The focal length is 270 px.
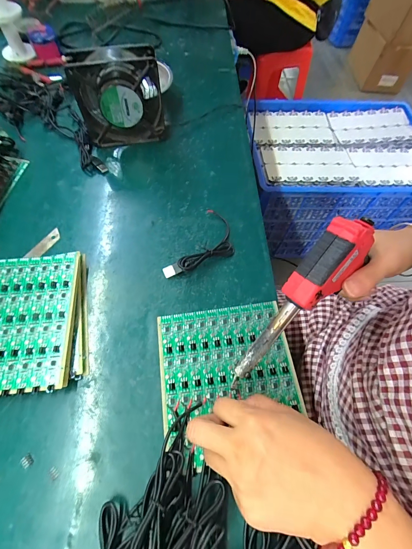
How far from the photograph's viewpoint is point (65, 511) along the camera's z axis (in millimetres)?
235

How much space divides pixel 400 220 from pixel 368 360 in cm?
91.9

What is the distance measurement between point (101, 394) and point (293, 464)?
0.637 feet

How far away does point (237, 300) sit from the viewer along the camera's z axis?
1.079 feet

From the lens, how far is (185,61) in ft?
1.824

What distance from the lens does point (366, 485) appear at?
0.584ft

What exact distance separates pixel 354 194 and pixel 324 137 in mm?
276

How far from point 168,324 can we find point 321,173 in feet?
2.554

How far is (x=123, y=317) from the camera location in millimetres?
319

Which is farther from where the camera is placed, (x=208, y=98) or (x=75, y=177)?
(x=208, y=98)

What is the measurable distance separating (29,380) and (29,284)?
108 mm

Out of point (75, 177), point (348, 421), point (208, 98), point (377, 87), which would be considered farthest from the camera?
point (377, 87)

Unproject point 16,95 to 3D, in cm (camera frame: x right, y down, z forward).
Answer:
(-33.1, -31.3, 47.1)

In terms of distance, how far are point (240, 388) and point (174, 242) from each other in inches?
7.84

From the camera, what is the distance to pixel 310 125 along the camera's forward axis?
101.6cm

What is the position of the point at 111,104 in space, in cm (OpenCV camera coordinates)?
(-13.7, -24.6, 39.0)

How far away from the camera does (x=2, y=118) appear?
1.570 ft

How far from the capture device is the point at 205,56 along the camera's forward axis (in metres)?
0.567

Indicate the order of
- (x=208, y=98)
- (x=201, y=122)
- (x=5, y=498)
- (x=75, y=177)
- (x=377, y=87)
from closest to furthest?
(x=5, y=498)
(x=75, y=177)
(x=201, y=122)
(x=208, y=98)
(x=377, y=87)

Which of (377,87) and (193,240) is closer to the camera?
(193,240)

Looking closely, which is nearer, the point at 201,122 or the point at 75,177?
the point at 75,177

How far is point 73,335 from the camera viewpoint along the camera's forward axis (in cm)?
29.5

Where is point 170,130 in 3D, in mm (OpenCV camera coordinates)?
(-61, -244, 455)
